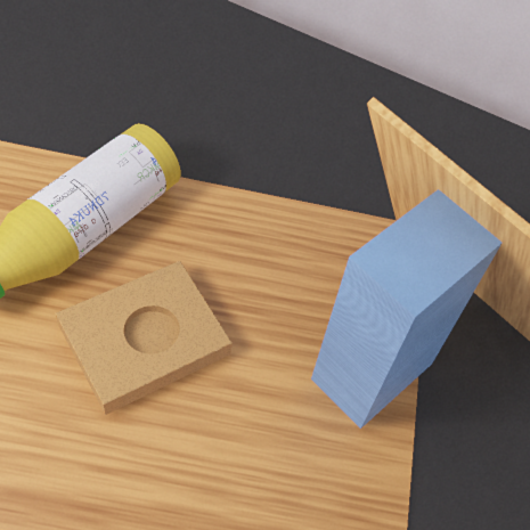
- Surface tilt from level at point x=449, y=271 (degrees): 0
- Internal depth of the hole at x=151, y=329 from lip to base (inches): 0.3
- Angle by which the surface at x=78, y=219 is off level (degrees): 42
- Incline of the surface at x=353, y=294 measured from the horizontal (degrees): 90
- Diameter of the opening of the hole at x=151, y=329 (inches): 1.4
